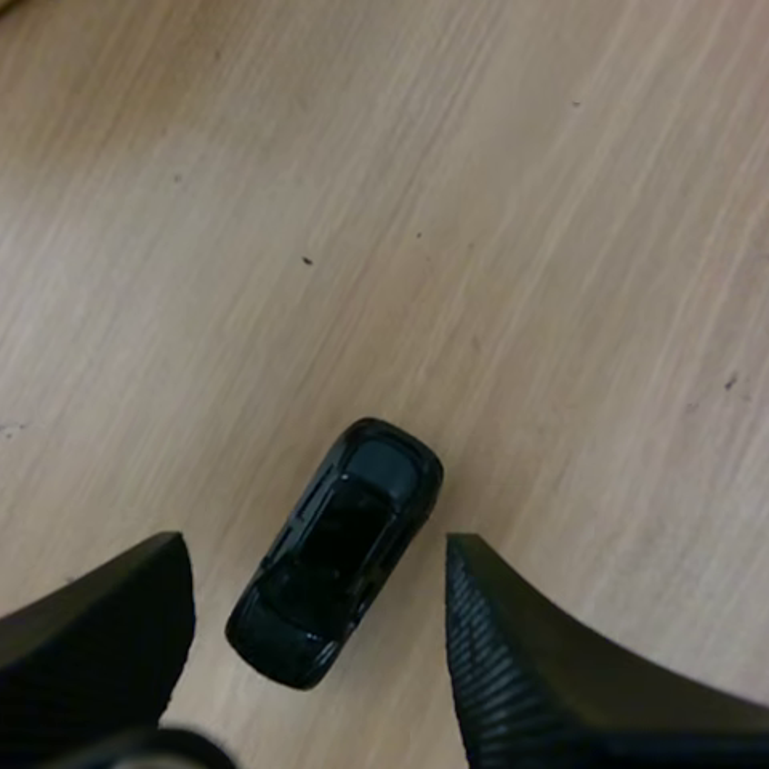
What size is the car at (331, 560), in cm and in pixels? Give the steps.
True span ≈ 6.7 cm
Edges: (262, 674), (408, 435)
Apparent span = √((408 - 262)² + (674 - 435)²) = 280 px
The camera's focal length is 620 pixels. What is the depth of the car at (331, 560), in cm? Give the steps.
Depth = focal length × true span / apparent span = 620 × 6.7 / 280 = 14.8 cm
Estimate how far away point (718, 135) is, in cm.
16.0
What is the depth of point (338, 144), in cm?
16.6
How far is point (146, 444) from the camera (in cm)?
16.6
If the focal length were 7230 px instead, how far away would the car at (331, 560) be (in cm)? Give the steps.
Depth = focal length × true span / apparent span = 7230 × 6.7 / 280 = 173.0 cm
